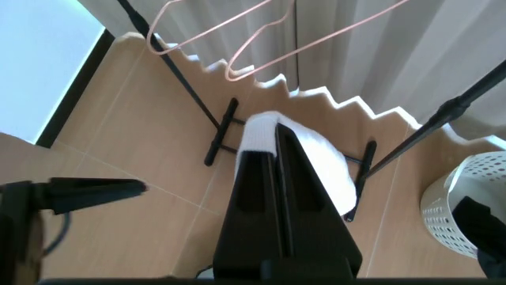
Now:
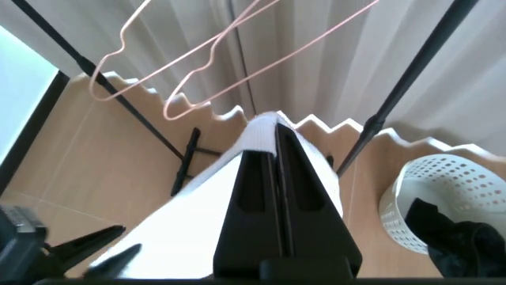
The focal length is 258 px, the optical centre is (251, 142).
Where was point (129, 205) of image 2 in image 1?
[164, 167]
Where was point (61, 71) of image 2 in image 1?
[107, 30]
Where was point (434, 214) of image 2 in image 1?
[486, 216]
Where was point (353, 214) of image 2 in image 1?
[391, 205]
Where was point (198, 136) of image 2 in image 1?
[235, 106]
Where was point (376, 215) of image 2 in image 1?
[417, 209]
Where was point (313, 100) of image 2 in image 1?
[362, 82]
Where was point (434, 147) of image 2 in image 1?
[496, 146]
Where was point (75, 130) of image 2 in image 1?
[117, 90]
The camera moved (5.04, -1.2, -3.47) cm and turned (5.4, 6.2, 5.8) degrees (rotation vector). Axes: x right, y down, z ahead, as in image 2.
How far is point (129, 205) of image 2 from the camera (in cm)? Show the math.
Match in image 1: (164, 167)
Lens distortion: small
Without the rotation = (164, 167) rotated by (-5.4, -6.2, -5.8) degrees = (134, 204)
Parallax in x = 134 − 129 = 5 px, too small to triangulate
Depth ≈ 138.2 cm
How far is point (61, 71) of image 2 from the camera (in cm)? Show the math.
Match in image 1: (107, 30)
Lens distortion: small
Without the rotation = (107, 30) rotated by (-5.4, -6.2, -5.8) degrees = (64, 68)
Parallax in x = 64 − 61 = 3 px, too small to triangulate
Depth ≈ 169.8 cm
